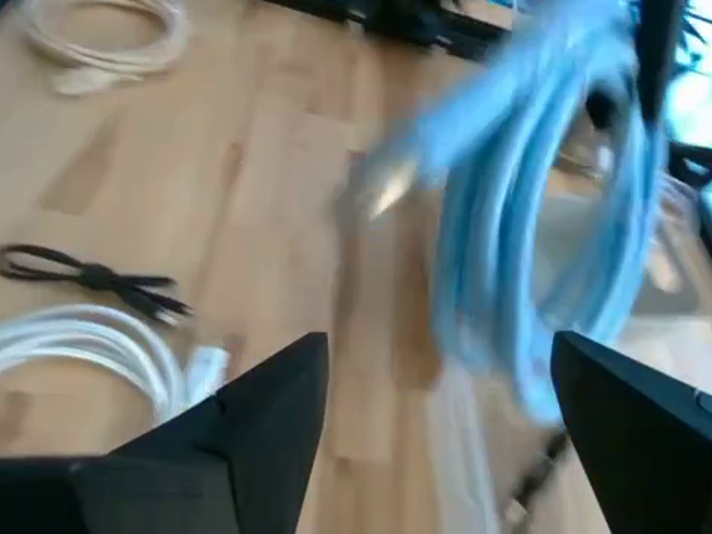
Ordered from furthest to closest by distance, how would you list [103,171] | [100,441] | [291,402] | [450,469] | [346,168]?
[346,168], [103,171], [450,469], [100,441], [291,402]

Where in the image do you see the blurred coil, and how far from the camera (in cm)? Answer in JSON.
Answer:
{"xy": [556, 223], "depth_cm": 41.3}

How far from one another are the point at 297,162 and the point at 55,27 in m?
0.256

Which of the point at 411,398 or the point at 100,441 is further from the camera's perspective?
the point at 411,398

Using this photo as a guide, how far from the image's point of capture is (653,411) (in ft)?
0.217

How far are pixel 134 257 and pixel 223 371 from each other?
0.106m

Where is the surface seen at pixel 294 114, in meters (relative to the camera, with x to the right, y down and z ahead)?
(-0.058, -0.147, 0.473)

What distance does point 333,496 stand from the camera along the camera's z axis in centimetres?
28.8

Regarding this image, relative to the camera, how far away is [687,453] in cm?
6.0

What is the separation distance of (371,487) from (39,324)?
0.707 feet

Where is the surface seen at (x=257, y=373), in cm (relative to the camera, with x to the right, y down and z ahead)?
(-1.7, 1.8, 8.4)

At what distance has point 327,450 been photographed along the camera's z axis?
0.991ft

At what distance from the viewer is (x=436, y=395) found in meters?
0.338

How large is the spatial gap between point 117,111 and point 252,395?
42.1cm

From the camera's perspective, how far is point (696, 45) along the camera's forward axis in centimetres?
305.9

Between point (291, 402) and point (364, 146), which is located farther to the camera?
point (364, 146)

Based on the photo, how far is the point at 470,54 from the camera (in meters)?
0.610

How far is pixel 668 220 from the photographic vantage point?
507mm
